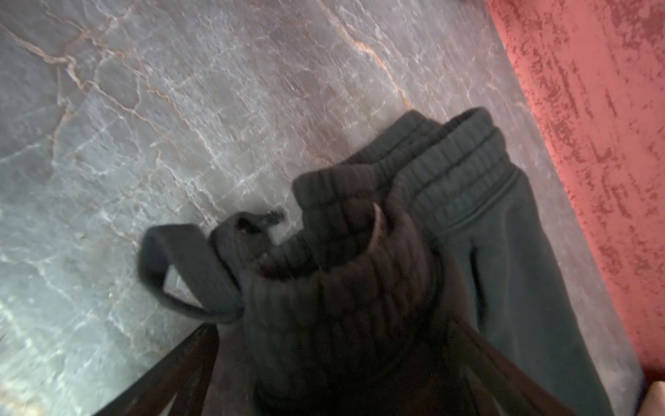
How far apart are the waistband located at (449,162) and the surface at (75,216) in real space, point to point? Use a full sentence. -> Going straight from the waistband located at (449,162) to the surface at (75,216) covers 17.9 cm.
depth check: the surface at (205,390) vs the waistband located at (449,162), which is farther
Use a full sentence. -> Of the surface at (205,390) and the waistband located at (449,162), the more remote from the camera is the waistband located at (449,162).
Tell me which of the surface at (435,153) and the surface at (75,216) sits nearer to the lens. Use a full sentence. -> For the surface at (435,153) versus the surface at (75,216), closer to the camera is the surface at (75,216).
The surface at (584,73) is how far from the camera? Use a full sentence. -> The camera's distance to the surface at (584,73) comes out to 31.1 cm.
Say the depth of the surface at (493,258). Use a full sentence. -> From the viewpoint of this photo, the surface at (493,258) is 13.8 cm away.
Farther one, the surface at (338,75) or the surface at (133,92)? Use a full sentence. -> Comparing the surface at (133,92) and the surface at (338,75), the more distant object is the surface at (338,75).
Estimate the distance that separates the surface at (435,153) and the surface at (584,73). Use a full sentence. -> The surface at (435,153) and the surface at (584,73) sit about 36.2 cm from each other.
